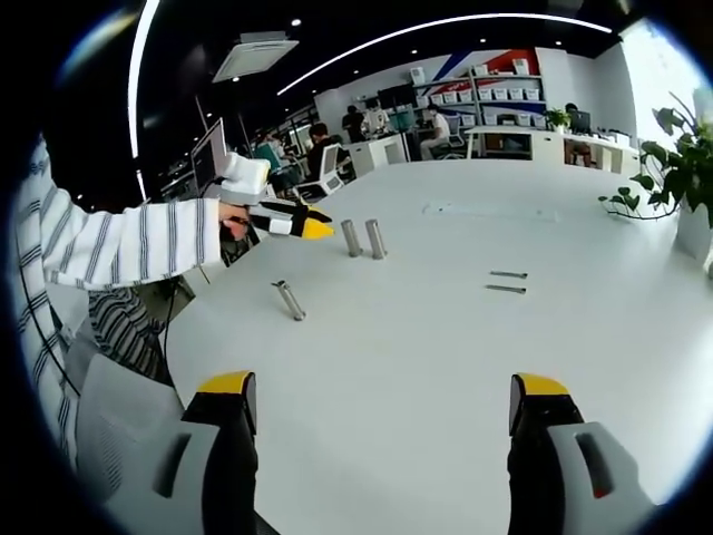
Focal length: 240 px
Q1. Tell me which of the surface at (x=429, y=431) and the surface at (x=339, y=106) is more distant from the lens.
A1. the surface at (x=339, y=106)

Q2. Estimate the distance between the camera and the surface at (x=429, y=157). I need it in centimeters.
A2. ~403 centimeters

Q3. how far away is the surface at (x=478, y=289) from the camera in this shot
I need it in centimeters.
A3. ~28 centimeters

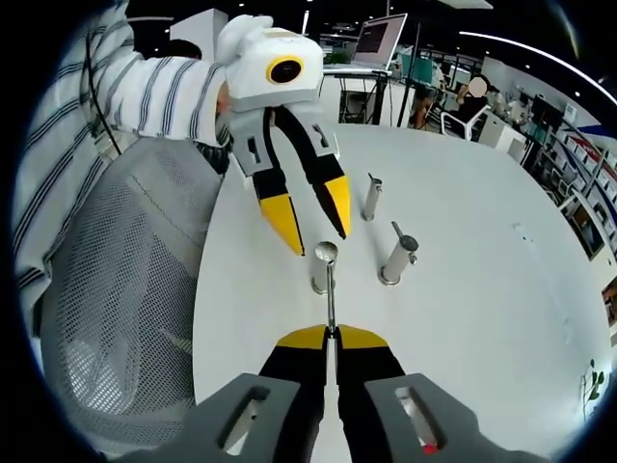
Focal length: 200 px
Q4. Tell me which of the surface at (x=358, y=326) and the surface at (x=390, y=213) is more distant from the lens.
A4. the surface at (x=390, y=213)

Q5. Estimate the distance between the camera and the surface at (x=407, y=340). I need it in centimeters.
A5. ~18 centimeters

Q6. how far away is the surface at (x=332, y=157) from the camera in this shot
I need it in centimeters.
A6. ~16 centimeters

